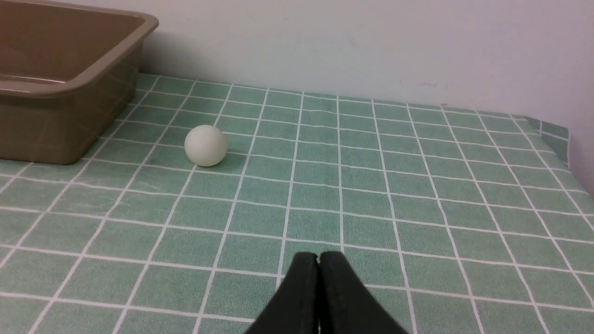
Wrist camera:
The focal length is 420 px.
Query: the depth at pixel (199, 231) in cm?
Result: 34.4 cm.
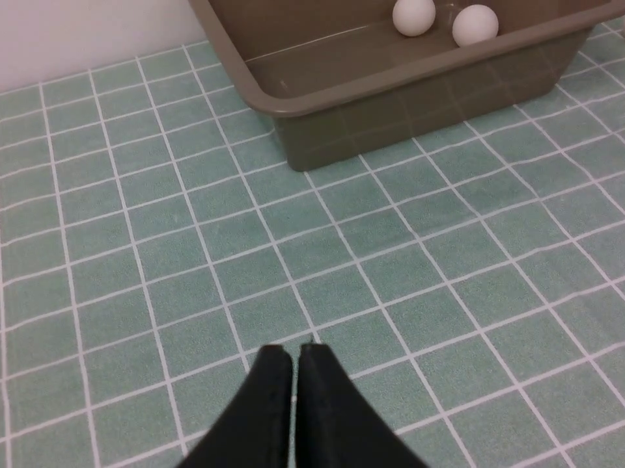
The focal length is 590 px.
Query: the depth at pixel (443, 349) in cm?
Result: 36.1 cm.
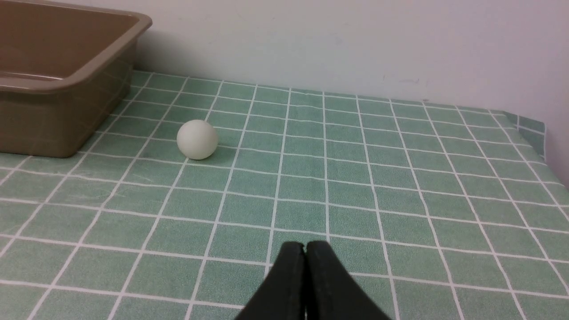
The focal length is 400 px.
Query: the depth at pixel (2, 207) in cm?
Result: 33.3 cm.
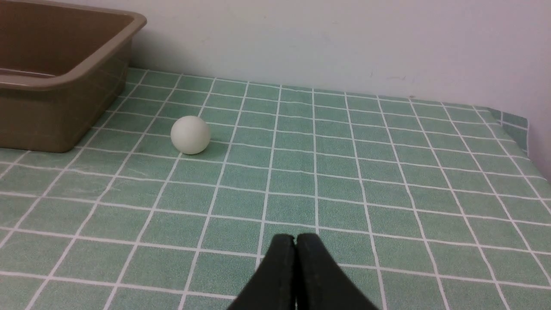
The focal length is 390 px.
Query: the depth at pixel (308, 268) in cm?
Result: 9.3 cm.
